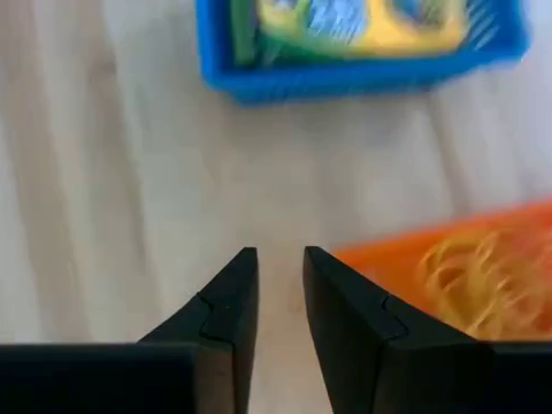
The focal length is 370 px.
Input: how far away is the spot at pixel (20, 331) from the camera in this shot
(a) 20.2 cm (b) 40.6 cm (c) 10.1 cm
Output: (a)
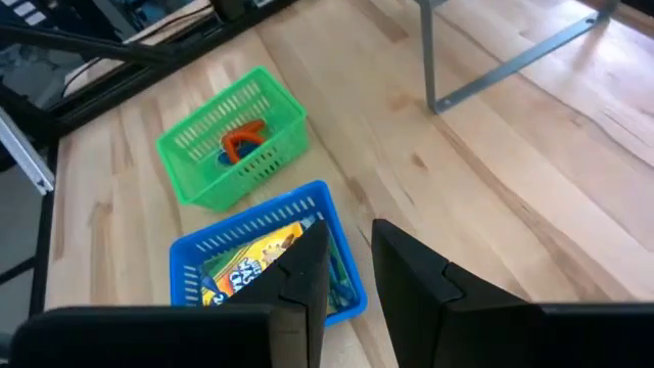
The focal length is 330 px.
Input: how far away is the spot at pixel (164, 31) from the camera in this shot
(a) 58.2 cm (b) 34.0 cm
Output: (a)
